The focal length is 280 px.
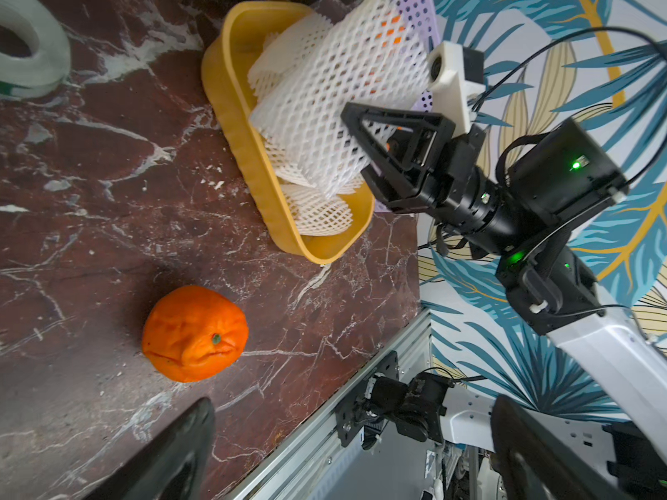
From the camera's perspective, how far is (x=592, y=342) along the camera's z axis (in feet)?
0.800

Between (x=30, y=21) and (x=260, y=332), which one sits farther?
(x=260, y=332)

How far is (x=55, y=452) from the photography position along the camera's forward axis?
214mm

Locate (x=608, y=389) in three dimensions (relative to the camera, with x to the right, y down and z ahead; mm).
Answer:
(269, 128, 256)

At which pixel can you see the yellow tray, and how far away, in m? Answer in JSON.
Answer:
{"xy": [229, 108], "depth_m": 0.260}

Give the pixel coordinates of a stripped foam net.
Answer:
(334, 87)

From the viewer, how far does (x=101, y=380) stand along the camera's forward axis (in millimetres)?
232

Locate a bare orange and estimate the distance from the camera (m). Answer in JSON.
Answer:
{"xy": [195, 333], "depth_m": 0.222}

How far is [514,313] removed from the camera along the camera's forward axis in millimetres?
625

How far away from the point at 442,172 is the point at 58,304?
294 millimetres

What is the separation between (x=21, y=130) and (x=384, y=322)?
52.9 centimetres

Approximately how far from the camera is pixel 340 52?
0.215 metres

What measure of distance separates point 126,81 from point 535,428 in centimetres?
32.6

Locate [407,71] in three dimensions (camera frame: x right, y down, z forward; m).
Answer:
(0.061, -0.135, 0.222)

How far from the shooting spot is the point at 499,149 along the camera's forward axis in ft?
1.938

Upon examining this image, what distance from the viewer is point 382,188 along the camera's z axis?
0.848 ft

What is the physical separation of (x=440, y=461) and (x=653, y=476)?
0.674 meters

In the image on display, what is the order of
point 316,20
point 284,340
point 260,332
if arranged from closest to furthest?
1. point 316,20
2. point 260,332
3. point 284,340

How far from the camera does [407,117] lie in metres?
0.219

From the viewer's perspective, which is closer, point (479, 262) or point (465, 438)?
point (465, 438)
